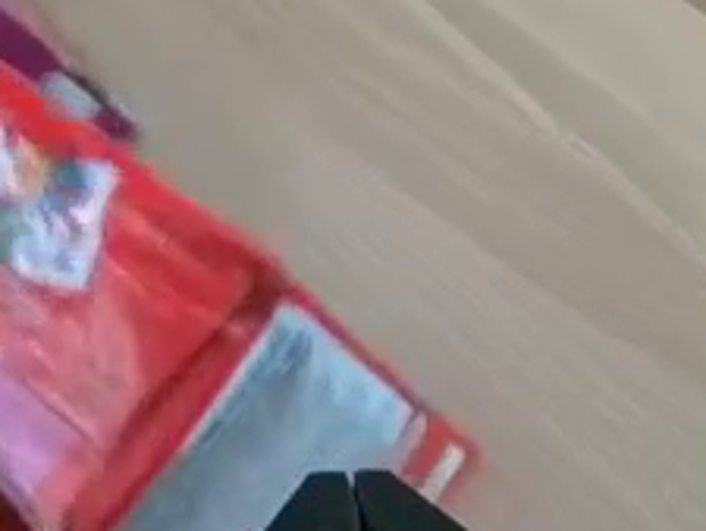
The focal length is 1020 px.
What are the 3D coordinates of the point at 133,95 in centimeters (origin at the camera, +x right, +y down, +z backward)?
(-6.2, -4.7, -28.4)

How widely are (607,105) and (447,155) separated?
16.8cm

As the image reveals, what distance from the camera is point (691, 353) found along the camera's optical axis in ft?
0.706

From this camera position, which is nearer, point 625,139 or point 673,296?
point 673,296

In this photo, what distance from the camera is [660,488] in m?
0.208

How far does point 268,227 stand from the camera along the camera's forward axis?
0.258 m

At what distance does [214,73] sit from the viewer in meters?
0.277

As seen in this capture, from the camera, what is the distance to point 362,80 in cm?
26.1

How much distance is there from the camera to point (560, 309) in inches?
8.92

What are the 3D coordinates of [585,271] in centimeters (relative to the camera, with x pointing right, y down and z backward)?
(5.0, 0.2, -22.8)

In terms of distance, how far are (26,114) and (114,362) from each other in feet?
0.129

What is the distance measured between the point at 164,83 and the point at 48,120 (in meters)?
0.151

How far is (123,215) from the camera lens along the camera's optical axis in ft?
0.422

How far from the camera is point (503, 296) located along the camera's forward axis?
232 mm

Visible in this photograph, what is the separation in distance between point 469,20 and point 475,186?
0.202 m

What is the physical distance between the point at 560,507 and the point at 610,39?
9.46 inches

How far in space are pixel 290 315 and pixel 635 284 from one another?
0.384 feet

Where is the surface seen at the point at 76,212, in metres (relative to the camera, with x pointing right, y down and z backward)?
(-0.036, -0.007, -0.129)

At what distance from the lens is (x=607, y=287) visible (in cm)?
22.5
